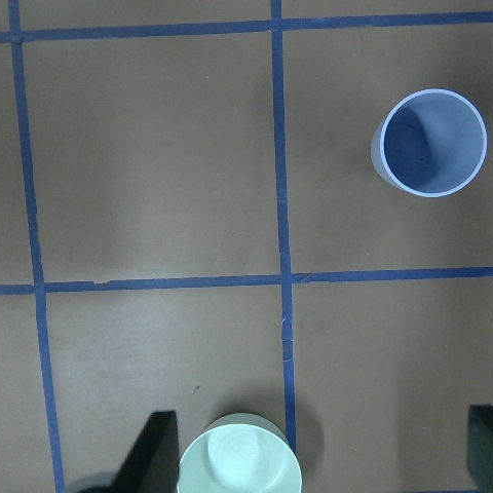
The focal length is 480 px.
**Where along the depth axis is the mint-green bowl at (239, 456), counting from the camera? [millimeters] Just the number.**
493

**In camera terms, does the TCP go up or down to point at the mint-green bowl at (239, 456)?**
down

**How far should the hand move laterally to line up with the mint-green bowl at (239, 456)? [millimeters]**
59 to the left

